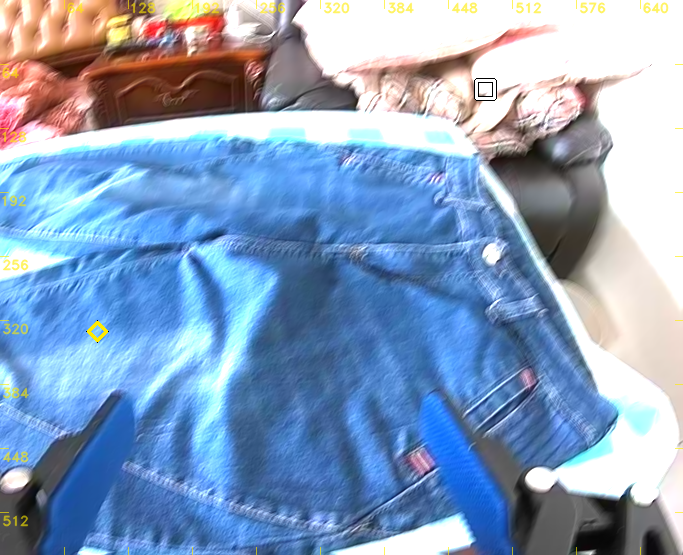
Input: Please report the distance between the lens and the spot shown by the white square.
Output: The depth is 29.8 inches.
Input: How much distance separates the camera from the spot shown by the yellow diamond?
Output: The depth is 10.9 inches.
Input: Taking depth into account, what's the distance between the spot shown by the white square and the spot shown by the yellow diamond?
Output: I'd say 32.7 inches.
